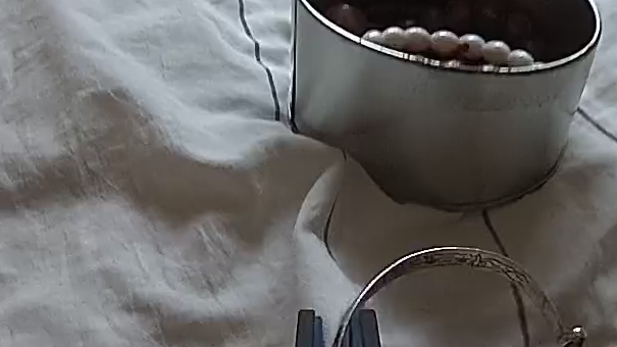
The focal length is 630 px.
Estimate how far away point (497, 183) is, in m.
0.182
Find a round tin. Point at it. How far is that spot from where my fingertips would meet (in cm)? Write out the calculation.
Where the fingertips would meet: at (322, 338), depth ≈ 13.1 cm
Round tin: at (446, 118), depth ≈ 16.5 cm
Forward = object depth − fingertip depth = 16.5 − 13.1 = 3.4 cm
Right of the fingertips ≈ 3.3 cm
Down from the fingertips ≈ -4.9 cm
Straight-line distance = √(forward² + right² + down²) = √(3.4² + 3.3² + (-4.9)²) = 6.8 cm
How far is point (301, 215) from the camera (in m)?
0.163
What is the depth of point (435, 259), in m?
0.171
